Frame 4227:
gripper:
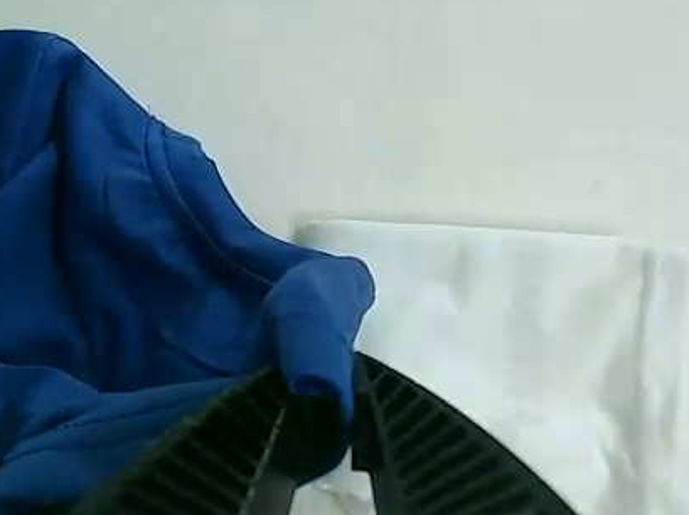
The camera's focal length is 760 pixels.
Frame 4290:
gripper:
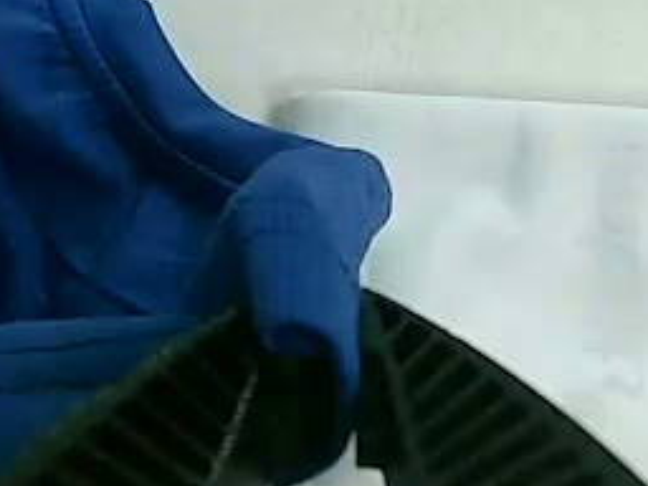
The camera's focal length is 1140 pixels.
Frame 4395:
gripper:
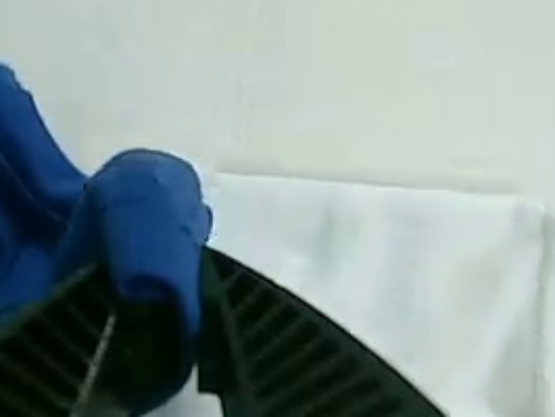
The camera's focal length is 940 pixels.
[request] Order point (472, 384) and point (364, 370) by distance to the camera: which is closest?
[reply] point (364, 370)
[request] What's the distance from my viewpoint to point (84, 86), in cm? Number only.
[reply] 32.4
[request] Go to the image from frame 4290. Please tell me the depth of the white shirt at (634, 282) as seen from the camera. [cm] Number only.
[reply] 30.8
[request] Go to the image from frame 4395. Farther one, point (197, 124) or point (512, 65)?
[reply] point (512, 65)
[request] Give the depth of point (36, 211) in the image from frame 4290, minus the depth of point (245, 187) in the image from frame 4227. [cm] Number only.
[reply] -4.7
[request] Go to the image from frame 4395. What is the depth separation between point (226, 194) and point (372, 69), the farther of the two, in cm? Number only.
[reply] 4.8
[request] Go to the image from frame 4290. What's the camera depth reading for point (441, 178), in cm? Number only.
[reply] 30.3
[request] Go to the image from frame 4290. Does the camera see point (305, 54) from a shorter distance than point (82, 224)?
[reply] No
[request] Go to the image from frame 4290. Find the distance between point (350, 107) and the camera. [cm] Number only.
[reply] 30.5
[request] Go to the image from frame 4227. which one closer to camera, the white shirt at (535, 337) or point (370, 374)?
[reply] point (370, 374)
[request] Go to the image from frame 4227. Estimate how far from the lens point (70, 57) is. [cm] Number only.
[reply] 30.0
